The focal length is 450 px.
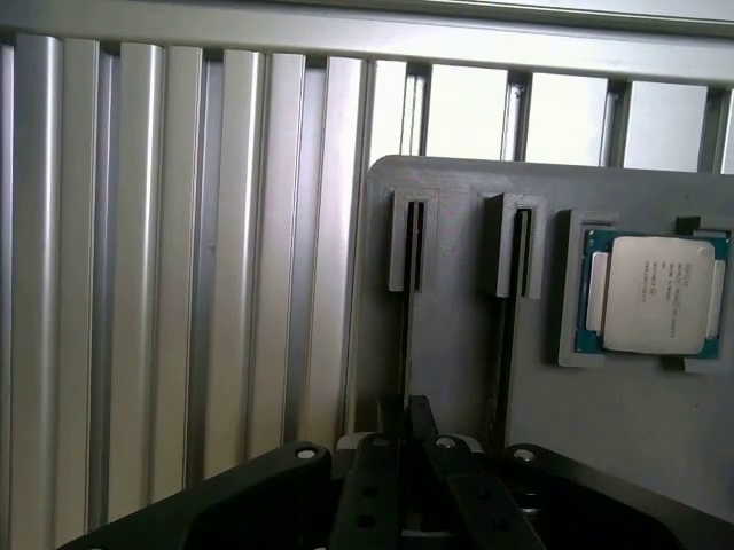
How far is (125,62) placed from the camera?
0.173 metres

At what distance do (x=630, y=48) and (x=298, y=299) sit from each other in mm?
164

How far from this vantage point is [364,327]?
0.177 meters

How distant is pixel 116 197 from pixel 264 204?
0.196 ft

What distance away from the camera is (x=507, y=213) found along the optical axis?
148 millimetres

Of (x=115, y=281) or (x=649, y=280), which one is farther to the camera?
(x=115, y=281)

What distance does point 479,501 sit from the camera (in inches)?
3.18

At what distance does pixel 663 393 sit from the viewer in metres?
0.175

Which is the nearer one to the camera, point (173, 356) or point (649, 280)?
point (649, 280)

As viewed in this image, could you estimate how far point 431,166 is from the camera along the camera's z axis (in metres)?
0.170

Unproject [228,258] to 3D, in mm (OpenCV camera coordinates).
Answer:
(-55, -9, 179)

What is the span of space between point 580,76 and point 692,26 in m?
0.047

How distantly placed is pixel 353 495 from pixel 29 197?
6.94 inches

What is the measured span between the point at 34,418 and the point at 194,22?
0.171 meters

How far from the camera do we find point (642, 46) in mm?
175

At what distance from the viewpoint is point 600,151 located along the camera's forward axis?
0.582 ft

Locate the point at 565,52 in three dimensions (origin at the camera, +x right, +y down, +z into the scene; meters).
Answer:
(0.078, -0.089, 0.175)

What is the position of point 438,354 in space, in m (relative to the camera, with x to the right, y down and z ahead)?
(0.028, 0.029, 0.174)

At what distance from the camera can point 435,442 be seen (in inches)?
4.45

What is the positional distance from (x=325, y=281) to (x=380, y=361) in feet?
0.126
